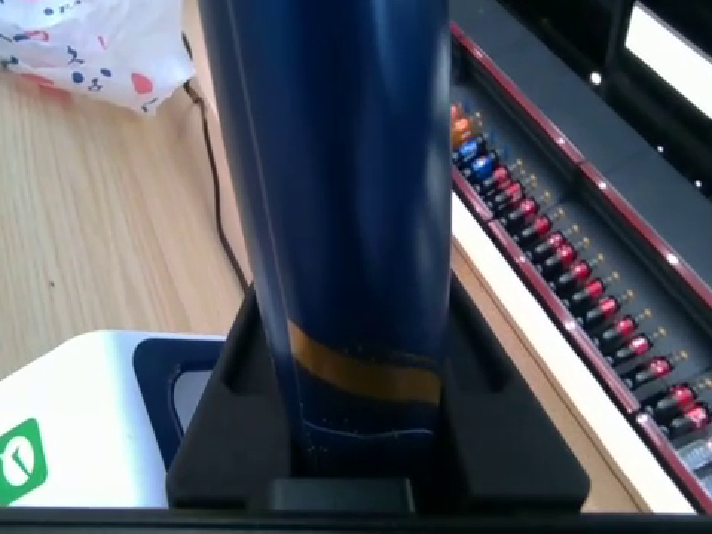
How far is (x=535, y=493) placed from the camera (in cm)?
6.6

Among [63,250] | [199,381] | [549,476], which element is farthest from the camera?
[63,250]

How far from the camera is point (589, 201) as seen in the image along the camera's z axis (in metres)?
1.919

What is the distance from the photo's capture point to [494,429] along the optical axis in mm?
74

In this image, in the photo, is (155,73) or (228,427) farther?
(155,73)

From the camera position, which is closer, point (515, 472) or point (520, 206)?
point (515, 472)

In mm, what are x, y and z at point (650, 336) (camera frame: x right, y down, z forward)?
(971, 232, 1696)

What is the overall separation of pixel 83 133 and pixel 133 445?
24.4 centimetres

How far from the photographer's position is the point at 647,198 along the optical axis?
188.4 cm

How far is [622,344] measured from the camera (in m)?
1.702

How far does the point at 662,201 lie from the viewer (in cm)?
187.5

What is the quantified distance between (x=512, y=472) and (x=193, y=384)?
10.8 centimetres

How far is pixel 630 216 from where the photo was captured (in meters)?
1.802

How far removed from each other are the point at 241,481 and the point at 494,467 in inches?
1.36

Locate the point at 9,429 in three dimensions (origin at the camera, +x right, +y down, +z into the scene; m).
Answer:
(-0.094, 0.044, 0.123)

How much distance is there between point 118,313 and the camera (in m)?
0.220

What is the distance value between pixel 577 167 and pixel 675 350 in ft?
2.373

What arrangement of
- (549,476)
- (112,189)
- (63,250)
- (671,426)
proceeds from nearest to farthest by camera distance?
(549,476) → (63,250) → (112,189) → (671,426)

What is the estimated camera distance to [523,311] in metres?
0.265

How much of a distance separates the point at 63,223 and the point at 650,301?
189.9cm

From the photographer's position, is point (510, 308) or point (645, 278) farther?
point (645, 278)

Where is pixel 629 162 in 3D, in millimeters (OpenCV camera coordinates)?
(1043, -400, 1953)

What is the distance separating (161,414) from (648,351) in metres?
1.865
